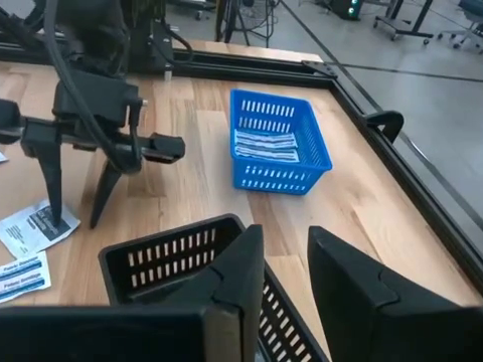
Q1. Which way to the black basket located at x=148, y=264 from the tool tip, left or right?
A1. left

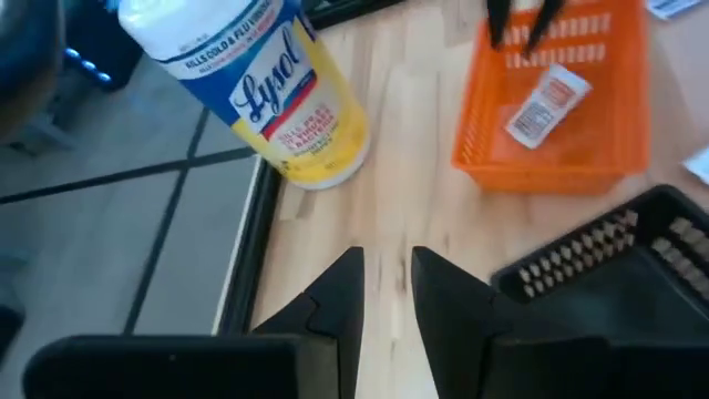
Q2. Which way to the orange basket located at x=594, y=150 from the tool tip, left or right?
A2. right

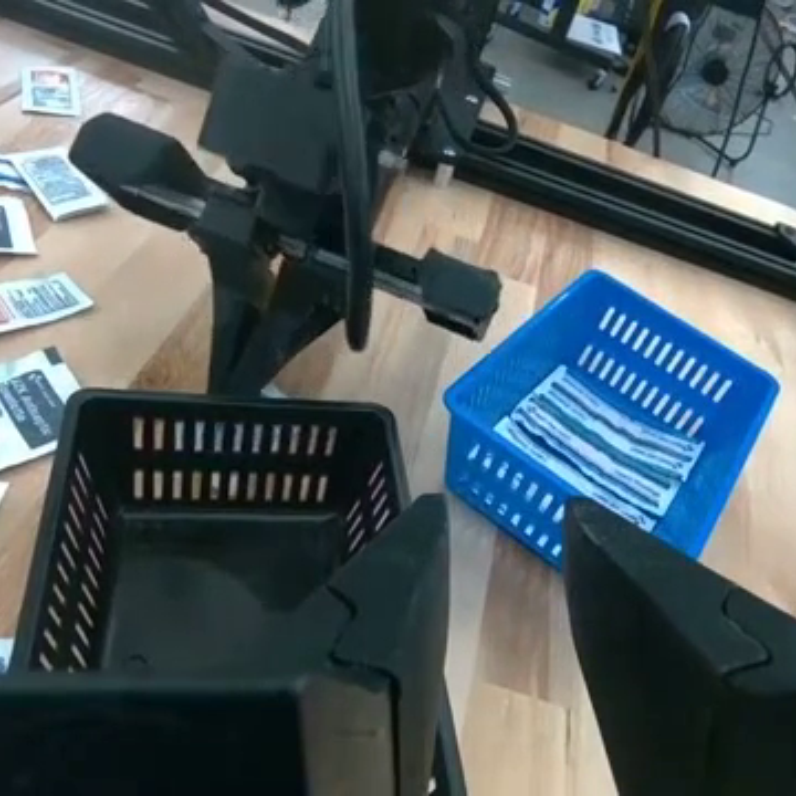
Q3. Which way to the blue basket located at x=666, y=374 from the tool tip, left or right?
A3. right

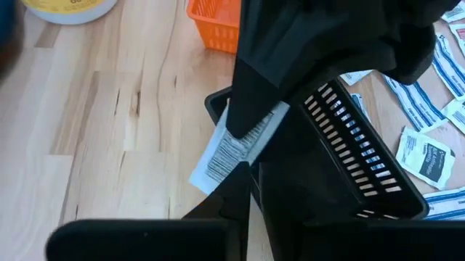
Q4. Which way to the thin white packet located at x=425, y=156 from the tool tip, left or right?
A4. right

